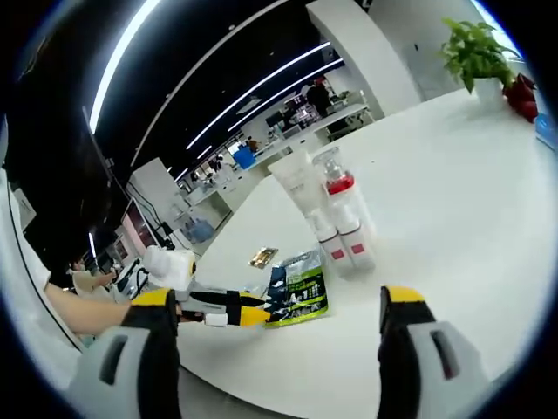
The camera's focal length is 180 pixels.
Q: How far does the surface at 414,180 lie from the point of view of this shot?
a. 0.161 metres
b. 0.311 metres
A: b. 0.311 metres
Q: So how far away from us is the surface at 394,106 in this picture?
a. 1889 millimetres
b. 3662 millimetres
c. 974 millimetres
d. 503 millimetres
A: a. 1889 millimetres
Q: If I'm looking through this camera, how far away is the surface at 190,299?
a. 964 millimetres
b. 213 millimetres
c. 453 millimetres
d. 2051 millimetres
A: b. 213 millimetres
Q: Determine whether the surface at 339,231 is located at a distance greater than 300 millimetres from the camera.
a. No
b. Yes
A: a. No
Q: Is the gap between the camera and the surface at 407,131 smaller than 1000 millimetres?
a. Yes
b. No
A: a. Yes
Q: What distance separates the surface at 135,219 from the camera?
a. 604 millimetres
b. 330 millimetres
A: a. 604 millimetres
